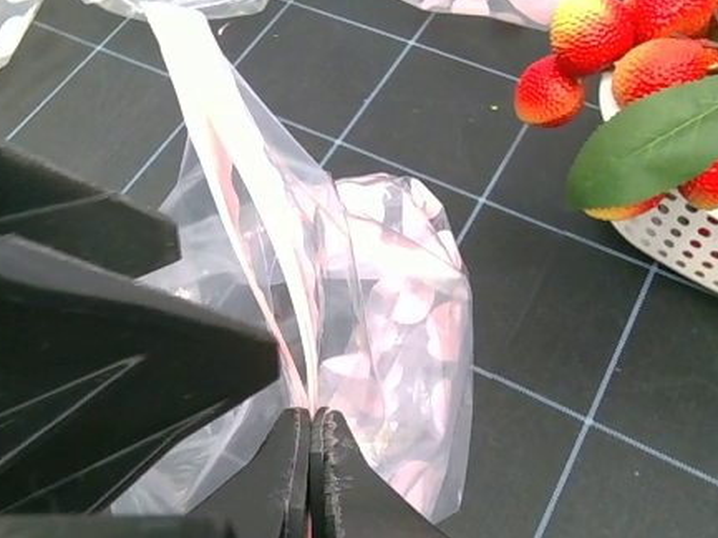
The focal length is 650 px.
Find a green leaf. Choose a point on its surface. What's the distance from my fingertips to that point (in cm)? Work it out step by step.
Where the fingertips would meet: at (310, 431), depth: about 14.9 cm
Green leaf: at (675, 130), depth: about 26.5 cm
Ahead = object depth - fingertip depth = 26.5 - 14.9 = 11.6 cm
Right of the fingertips: about 14.8 cm
Down from the fingertips: about -11.0 cm
Total distance = sqrt(ahead^2 + right^2 + down^2) = sqrt(11.6^2 + 14.8^2 + (-11.0)^2) = 21.8 cm
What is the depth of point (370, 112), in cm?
44.2
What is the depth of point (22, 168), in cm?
14.9
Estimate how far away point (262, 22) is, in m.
0.487
